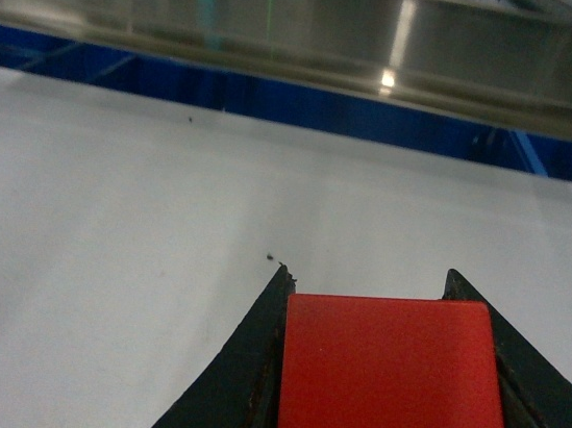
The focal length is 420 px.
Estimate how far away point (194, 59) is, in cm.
40.3
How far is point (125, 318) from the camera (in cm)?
29.5
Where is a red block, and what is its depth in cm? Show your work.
Pixel: (373, 362)
Edge pixels: (284, 360), (494, 360)
Span in the image = 494 − 284 = 210 px
Real span ≈ 3.6 cm
Distance = focal length × real span / span in the image = 420 × 3.6 / 210 = 7.2 cm
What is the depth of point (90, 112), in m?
0.456
